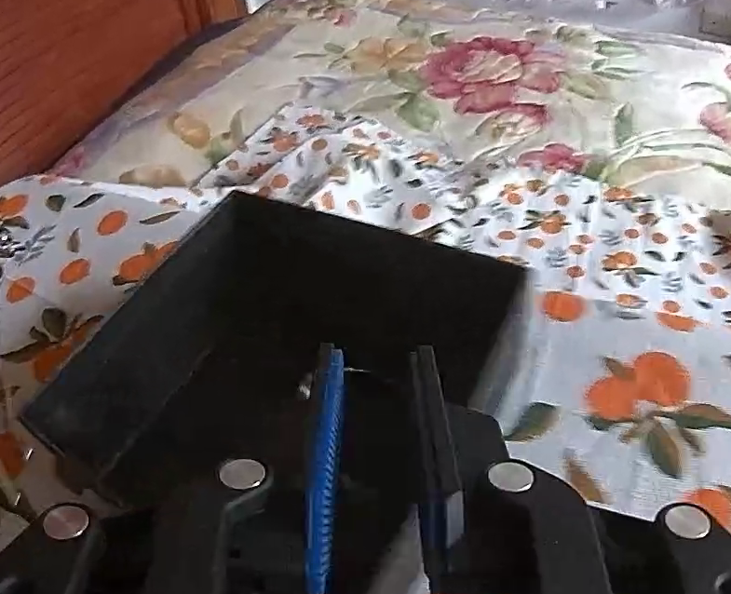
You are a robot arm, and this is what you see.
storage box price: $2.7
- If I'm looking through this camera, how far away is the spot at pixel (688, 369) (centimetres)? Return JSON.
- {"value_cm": 20.7}
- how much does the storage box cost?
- $2.7
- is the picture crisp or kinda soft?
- a bit soft and blurry
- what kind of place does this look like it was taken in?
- it looks like a bedroom, on top of a bed with patterned fabric.
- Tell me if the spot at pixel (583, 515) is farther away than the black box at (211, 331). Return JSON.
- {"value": false}
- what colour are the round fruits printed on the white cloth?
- the fruits on the white cloth are orange.
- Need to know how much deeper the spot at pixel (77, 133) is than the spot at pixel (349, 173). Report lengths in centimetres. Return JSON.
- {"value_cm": 31.6}
